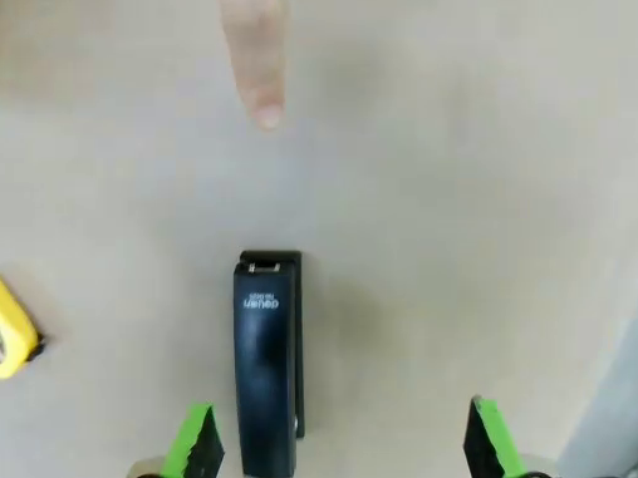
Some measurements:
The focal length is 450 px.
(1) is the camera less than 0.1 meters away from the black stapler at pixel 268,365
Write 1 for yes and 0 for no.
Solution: 0
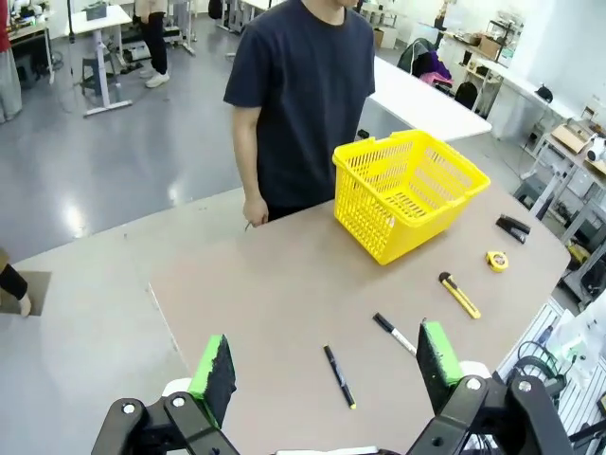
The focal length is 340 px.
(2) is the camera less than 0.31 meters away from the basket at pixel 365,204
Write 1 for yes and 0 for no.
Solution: 0
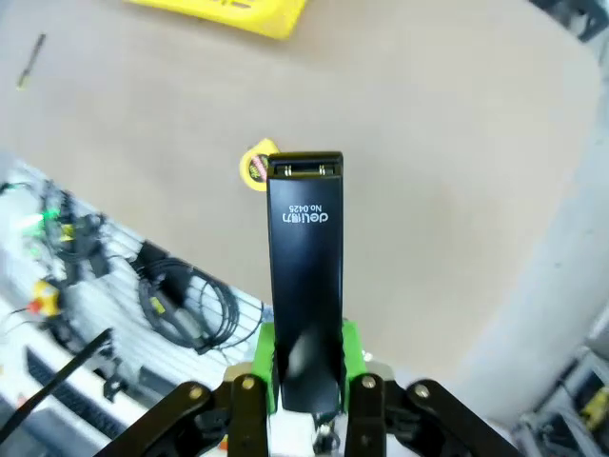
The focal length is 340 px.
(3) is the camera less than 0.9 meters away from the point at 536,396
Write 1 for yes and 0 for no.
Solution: 0
